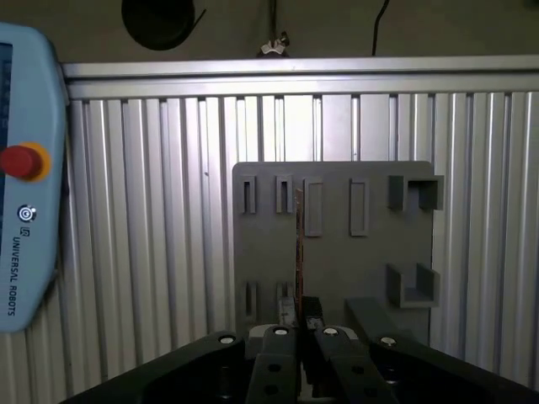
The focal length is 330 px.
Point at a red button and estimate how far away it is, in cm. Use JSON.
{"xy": [21, 162], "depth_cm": 29.2}
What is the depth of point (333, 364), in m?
0.093
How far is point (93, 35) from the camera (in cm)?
112.6
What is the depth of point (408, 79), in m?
0.339
